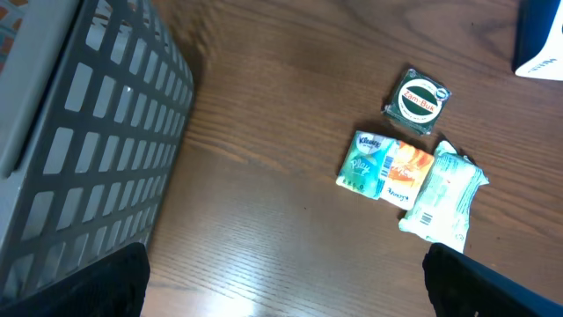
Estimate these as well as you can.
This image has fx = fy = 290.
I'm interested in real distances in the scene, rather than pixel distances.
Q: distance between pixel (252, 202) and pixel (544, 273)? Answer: About 39.4 cm.
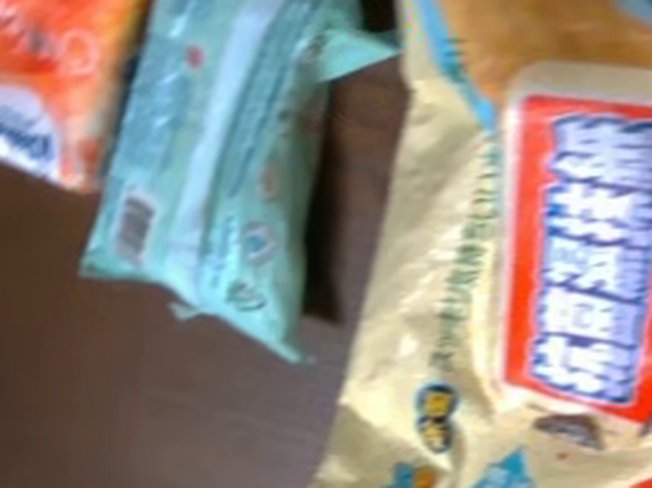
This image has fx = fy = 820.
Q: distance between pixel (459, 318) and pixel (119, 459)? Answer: About 15.1 cm.
